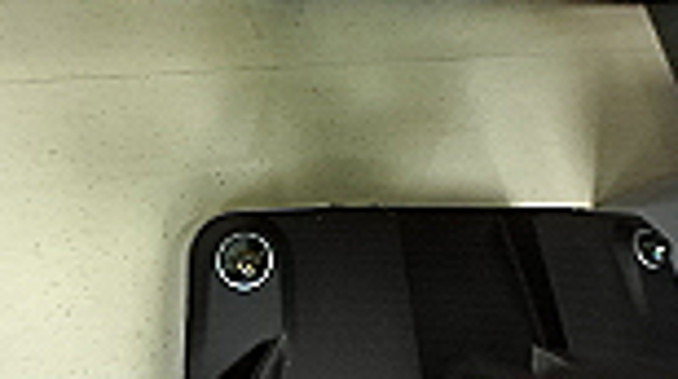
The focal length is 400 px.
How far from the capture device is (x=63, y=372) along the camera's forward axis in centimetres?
61.2

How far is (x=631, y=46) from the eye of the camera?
1.111 metres

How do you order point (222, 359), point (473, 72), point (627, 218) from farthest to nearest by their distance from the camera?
point (473, 72), point (627, 218), point (222, 359)

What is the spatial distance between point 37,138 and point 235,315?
0.552m

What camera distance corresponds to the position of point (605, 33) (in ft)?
3.599

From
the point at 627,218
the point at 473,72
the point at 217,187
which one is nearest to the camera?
the point at 627,218

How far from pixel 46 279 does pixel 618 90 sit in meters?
1.350

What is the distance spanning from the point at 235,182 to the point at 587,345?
23.42 inches

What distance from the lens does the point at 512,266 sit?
0.539 meters

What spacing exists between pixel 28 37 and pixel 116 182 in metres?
0.316

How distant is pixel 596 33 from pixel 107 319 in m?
1.329

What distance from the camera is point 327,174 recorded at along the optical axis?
31.39 inches

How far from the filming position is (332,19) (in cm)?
88.2

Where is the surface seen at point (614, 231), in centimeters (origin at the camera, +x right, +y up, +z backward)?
(39.1, -5.9, -56.4)

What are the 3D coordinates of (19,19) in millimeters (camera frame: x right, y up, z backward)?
(-578, 308, -725)

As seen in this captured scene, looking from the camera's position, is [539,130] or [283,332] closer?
[283,332]

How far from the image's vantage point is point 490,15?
100.8 cm

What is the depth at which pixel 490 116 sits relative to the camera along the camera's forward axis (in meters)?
0.938

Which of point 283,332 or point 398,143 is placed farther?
point 398,143

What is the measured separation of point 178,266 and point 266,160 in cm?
24.5

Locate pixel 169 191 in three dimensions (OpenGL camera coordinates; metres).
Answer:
(-0.301, -0.004, -0.713)

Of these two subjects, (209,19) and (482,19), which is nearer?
(209,19)

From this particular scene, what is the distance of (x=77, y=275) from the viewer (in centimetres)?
64.9
